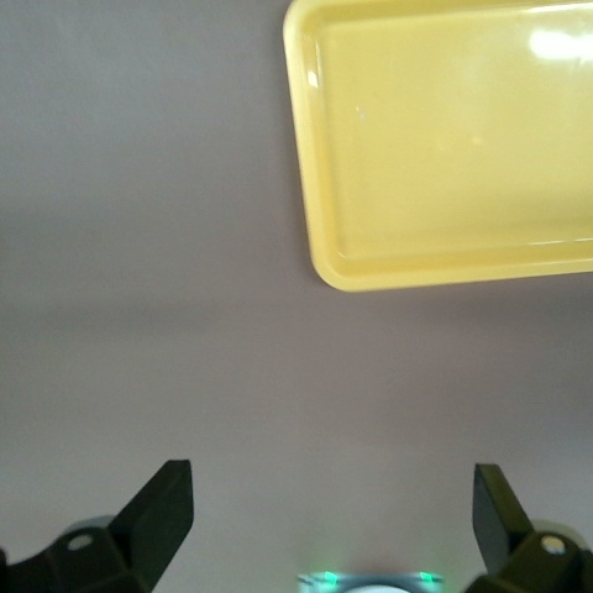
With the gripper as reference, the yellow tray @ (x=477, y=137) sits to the right.
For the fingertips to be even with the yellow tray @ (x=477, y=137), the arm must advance 311 millimeters.
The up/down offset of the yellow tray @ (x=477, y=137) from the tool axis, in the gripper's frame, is 178 millimeters up.
